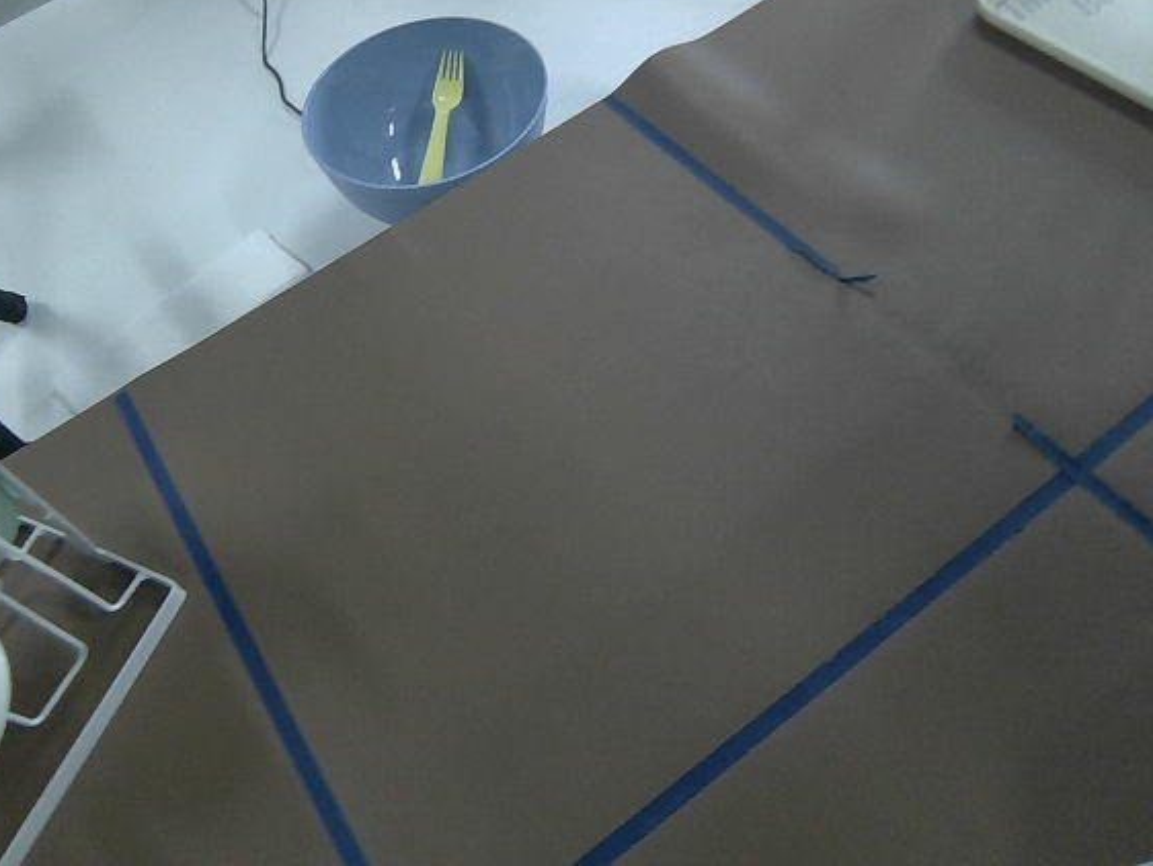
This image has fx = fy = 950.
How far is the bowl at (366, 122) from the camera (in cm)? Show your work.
Actual size ≈ 19.4 cm
Edge pixels: (321, 167), (528, 42)
Apparent size = √((528 - 321)² + (167 - 42)²) = 242 px
Depth = focal length · actual size / apparent size = 950 · 19.4 / 242 = 76.2 cm
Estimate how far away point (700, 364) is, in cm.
56.2
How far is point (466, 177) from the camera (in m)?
0.677
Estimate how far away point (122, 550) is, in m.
0.549
